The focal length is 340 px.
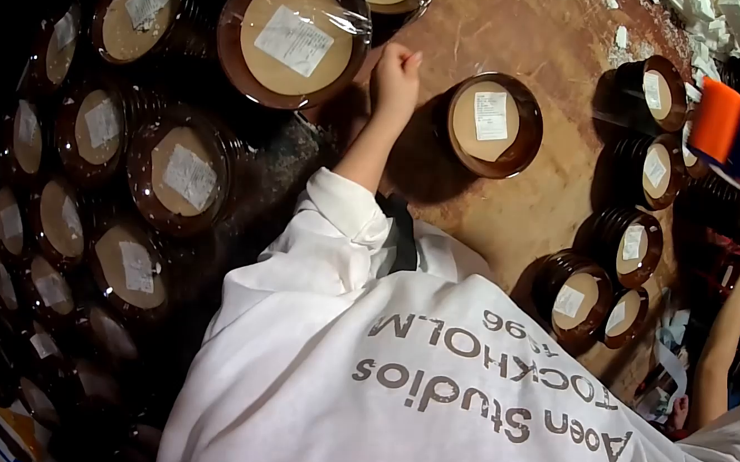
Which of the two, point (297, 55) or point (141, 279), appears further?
point (141, 279)

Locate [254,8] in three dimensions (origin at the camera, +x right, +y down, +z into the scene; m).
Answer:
(-0.115, -0.206, 0.260)

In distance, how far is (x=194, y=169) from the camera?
0.352m

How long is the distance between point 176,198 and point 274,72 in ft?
0.615

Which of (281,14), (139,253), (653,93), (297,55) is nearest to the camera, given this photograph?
(281,14)

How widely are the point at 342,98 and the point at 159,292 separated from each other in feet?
1.296

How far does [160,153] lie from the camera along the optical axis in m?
0.338

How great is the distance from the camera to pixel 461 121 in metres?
0.442

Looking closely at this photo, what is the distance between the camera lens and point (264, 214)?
53.6 cm

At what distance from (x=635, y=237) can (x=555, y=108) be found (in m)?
0.301

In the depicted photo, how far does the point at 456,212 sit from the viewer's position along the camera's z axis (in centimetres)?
57.7

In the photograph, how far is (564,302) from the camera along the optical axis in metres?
0.541

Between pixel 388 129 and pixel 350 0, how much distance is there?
0.488ft

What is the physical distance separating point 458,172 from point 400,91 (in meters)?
0.227

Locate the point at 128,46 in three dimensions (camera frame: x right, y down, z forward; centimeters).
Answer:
(-30.4, -21.5, 29.4)

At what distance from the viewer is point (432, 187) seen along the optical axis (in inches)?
22.22

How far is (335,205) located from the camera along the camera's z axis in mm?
317

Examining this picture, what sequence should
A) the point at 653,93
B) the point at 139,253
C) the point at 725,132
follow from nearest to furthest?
1. the point at 725,132
2. the point at 139,253
3. the point at 653,93

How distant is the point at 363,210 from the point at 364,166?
0.188 ft

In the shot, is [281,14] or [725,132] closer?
[725,132]

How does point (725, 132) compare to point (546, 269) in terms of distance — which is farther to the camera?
point (546, 269)

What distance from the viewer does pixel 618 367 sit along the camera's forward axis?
0.744 metres

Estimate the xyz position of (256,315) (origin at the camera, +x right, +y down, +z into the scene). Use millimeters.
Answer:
(-73, 54, 207)
